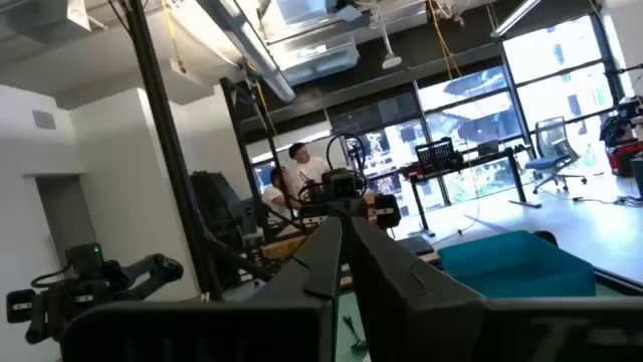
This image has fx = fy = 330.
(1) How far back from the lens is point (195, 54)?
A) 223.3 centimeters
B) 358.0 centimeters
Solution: B
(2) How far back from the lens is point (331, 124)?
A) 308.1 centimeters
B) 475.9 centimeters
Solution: B
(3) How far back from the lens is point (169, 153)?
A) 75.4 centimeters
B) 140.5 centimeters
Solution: A
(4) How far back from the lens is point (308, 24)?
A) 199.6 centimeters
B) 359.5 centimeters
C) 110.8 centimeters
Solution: B
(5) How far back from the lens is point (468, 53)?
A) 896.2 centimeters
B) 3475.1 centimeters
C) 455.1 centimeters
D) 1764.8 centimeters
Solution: C
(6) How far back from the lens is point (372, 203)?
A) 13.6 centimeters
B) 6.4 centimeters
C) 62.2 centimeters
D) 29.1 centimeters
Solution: C
